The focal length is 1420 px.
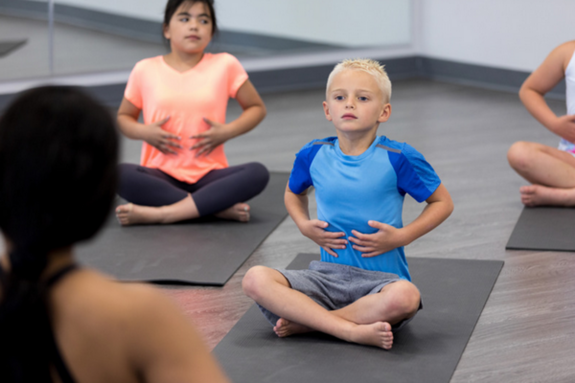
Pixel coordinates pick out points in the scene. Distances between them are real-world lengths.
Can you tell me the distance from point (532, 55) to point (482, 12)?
2.50ft

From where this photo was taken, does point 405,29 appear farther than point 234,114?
Yes

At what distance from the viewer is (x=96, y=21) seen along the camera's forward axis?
29.7 ft

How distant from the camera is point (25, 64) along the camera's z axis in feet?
29.2

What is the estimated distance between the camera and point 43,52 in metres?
8.98

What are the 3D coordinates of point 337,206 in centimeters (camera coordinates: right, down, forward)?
(12, 4, 343)

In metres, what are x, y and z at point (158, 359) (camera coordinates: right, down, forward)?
(-0.13, 0.17, 1.47)

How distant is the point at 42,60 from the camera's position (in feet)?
29.5

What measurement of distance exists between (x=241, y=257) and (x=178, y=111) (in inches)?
35.1

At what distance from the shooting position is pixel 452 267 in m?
4.17

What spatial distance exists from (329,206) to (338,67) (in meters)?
0.34

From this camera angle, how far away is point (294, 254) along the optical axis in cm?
453

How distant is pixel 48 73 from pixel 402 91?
2.40 m

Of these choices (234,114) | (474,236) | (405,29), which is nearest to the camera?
(474,236)

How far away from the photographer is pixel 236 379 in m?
3.02

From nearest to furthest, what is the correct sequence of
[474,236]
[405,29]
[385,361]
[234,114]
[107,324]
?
[107,324] < [385,361] < [474,236] < [234,114] < [405,29]

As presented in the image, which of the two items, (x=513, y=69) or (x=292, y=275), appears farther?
(x=513, y=69)

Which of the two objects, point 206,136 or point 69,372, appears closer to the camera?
point 69,372

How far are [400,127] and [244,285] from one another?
14.8 ft

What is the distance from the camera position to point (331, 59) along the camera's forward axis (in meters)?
10.2

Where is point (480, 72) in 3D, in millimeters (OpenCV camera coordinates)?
(1325, -820, 9792)

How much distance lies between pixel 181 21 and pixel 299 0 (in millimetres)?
4973

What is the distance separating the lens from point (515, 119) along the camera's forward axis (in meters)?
7.93
